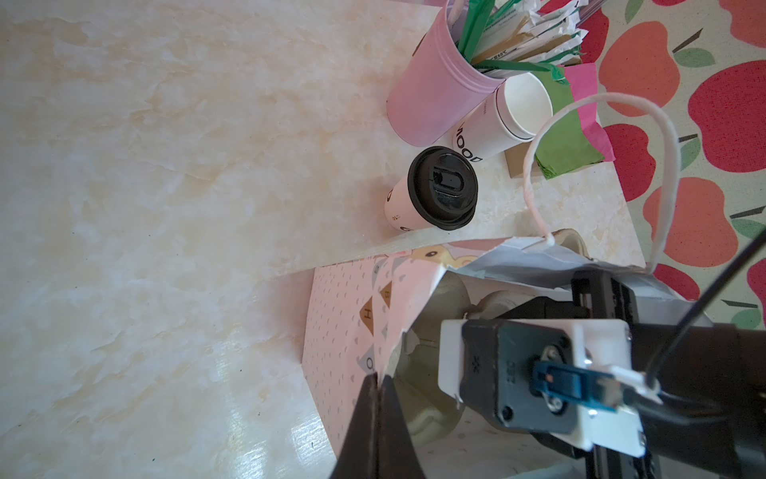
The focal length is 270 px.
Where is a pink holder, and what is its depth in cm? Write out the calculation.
Location: (440, 88)
Edges: (411, 58), (462, 117)
Size in pixels = √((462 − 411)² + (117 − 58)²) = 78 px
Physical size ≈ 9.6 cm
Distance from the camera = focal length × physical size / size in pixels = 270 × 9.6 / 78 = 33.2 cm
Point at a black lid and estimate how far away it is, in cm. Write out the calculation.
Location: (443, 183)
Edges: (408, 188), (477, 188)
Size in pixels = 477 − 408 = 69 px
Physical size ≈ 8.1 cm
Distance from the camera = focal length × physical size / size in pixels = 270 × 8.1 / 69 = 31.7 cm
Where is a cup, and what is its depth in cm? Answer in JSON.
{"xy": [514, 112], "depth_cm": 34.7}
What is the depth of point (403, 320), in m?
0.100
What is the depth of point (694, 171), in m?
0.572
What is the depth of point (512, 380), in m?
0.099
